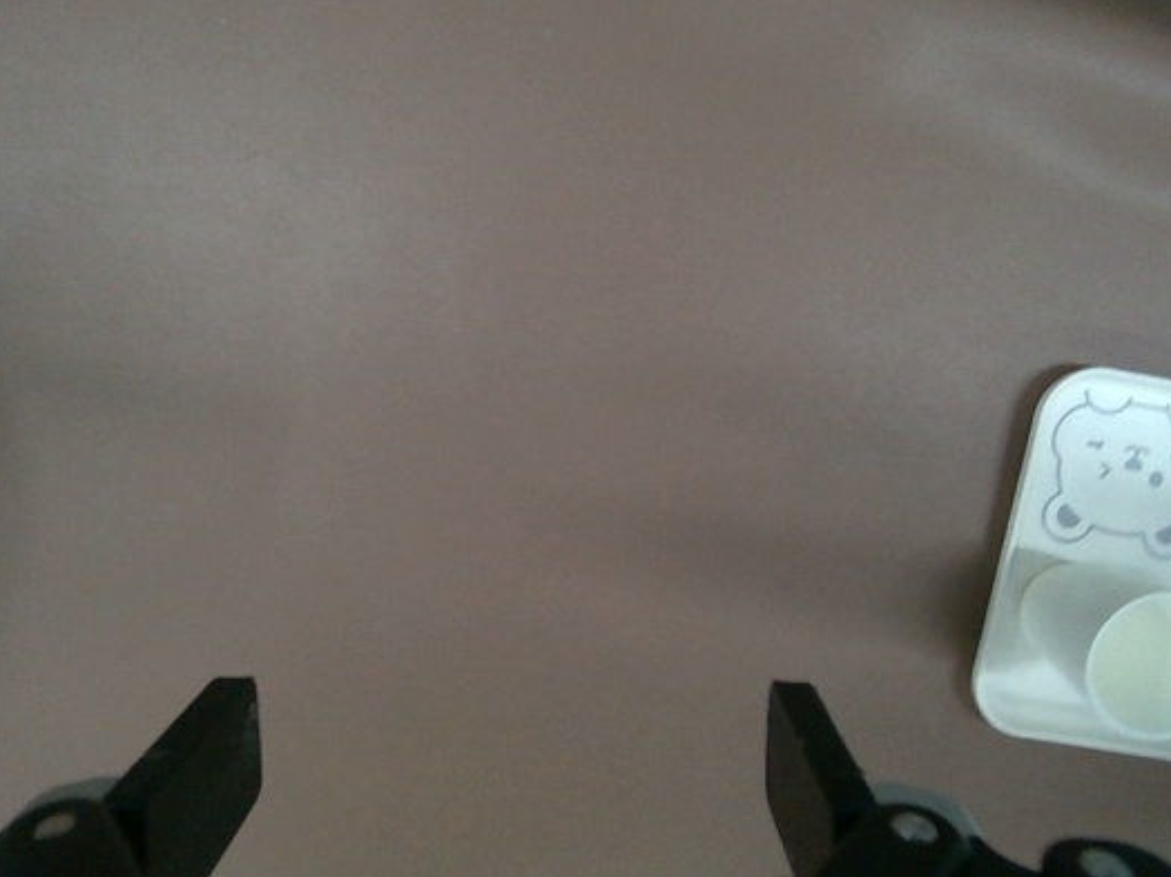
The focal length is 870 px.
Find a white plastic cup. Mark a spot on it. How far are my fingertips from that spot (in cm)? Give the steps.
Where the fingertips would meet: pixel (512, 727), depth ≈ 16.4 cm
White plastic cup: pixel (1152, 657), depth ≈ 43.4 cm
Ahead = object depth - fingertip depth = 43.4 - 16.4 = 27.0 cm
Right of the fingertips ≈ 30.7 cm
Down from the fingertips ≈ 6.8 cm
Total distance = √(ahead² + right² + down²) = √(27.0² + 30.7² + 6.8²) = 41.4 cm
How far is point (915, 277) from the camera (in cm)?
48.8
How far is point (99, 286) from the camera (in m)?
0.48
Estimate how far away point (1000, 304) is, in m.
0.49
